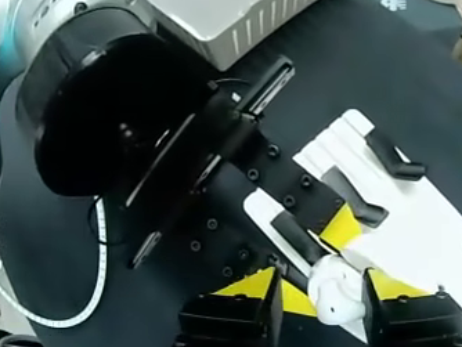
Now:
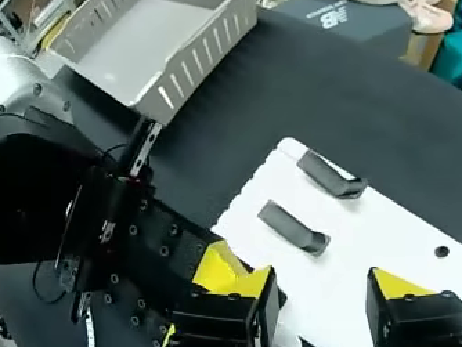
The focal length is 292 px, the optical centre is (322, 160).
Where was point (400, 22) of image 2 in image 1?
[455, 24]
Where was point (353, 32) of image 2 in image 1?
[415, 22]
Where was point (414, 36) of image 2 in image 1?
[460, 39]
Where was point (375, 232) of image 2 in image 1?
[420, 216]
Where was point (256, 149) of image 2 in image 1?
[322, 113]
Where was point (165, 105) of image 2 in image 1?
[232, 49]
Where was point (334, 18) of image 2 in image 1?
[394, 4]
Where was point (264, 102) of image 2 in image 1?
[333, 70]
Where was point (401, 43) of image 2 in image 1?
[450, 43]
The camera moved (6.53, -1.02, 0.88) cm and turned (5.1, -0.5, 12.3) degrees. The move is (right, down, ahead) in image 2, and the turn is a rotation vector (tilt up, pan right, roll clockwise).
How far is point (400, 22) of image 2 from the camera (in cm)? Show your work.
In image 1: (455, 24)
Lens distortion: too large to triangulate
Depth by eye ≈ 58.6 cm
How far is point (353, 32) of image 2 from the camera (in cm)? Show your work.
In image 1: (415, 22)
Lens distortion: too large to triangulate
Depth by eye ≈ 56.9 cm
